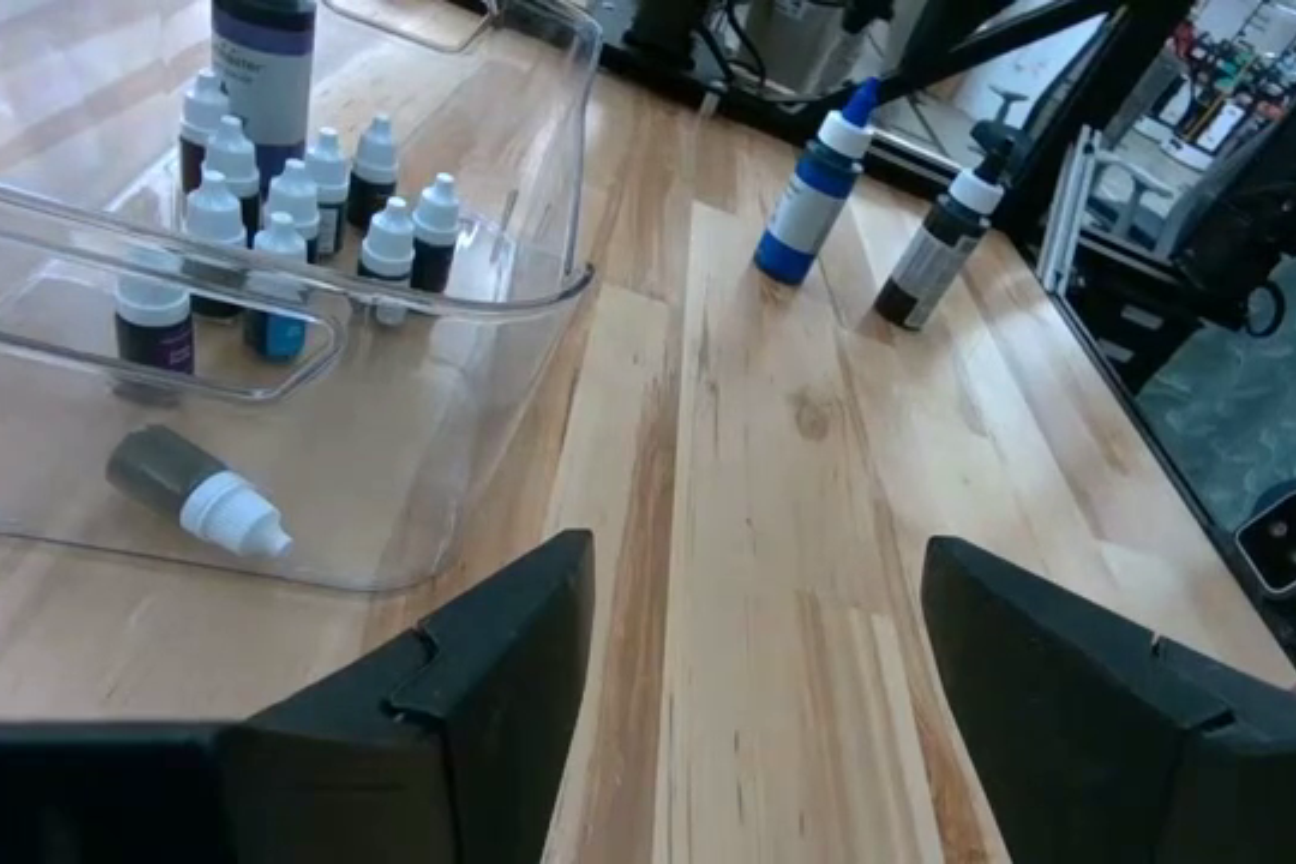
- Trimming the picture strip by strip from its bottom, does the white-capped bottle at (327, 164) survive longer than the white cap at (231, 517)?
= yes
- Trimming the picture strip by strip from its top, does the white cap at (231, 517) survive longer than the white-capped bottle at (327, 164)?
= yes
